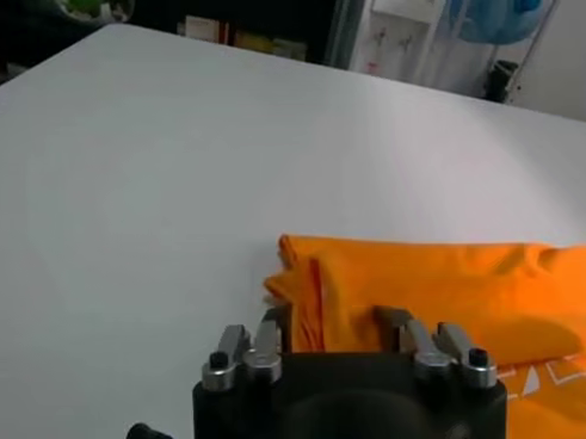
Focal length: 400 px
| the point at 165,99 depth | 44.1 cm |
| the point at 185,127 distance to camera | 40.0 cm |
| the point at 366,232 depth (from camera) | 31.6 cm |
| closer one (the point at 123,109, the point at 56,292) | the point at 56,292 |
